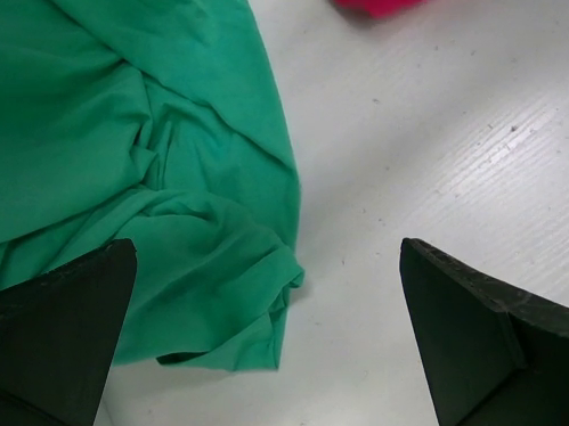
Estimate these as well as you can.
| depth of the green garment at (86, 125) | 10in. |
| d(the spot at (292, 257), the green garment at (86, 125)) | 6in. |
| range to the spot at (370, 238) | 9in. |
| distance from the spot at (216, 367) to the spot at (425, 109) | 7in. |
| the spot at (513, 34) depth value | 9in. |
| the spot at (216, 367) distance from lens | 9in. |
| measured distance the spot at (528, 420) to the spot at (513, 34) | 9in. |
| the spot at (292, 257) camera distance | 9in. |
